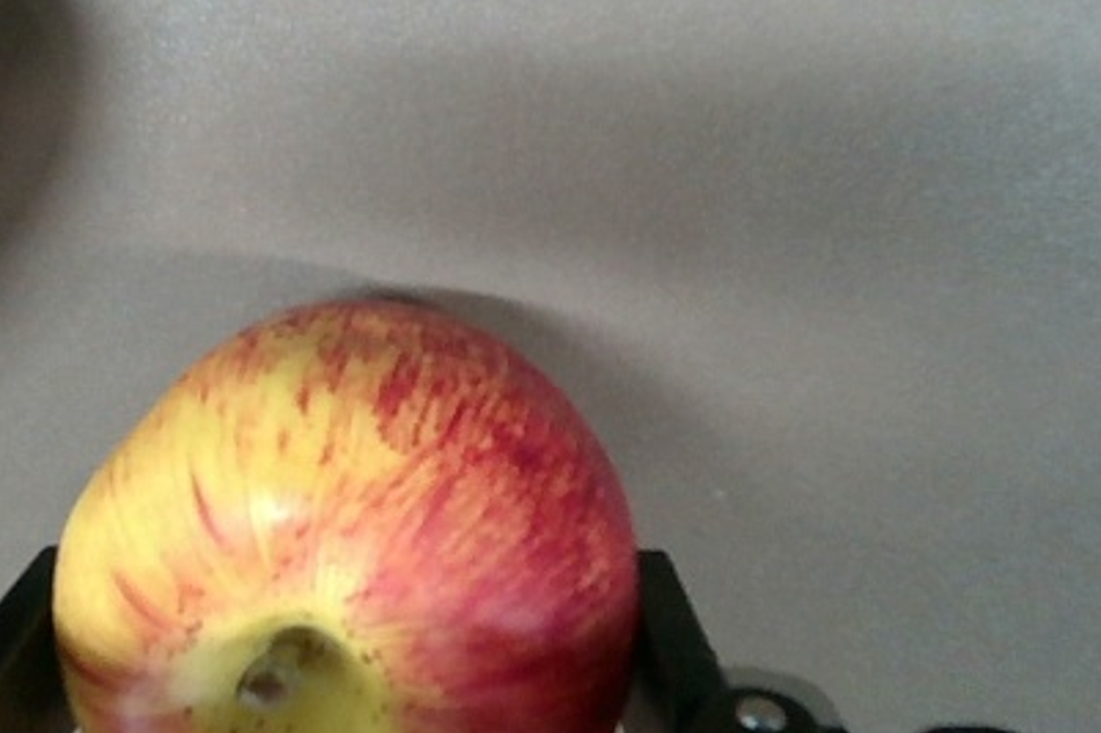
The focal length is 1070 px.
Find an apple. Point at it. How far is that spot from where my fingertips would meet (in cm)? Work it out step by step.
Where the fingertips would meet: pixel (354, 625), depth: about 16.4 cm
Apple: pixel (347, 588), depth: about 11.2 cm
Forward = object depth - fingertip depth = 11.2 - 16.4 = -5.2 cm
Right of the fingertips: about 0.3 cm
Down from the fingertips: about -2.4 cm
Total distance = sqrt(forward^2 + right^2 + down^2) = sqrt((-5.2)^2 + 0.3^2 + (-2.4)^2) = 5.7 cm
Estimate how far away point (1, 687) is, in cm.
12.1
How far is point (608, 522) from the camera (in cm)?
12.5
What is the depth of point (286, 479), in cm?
11.3
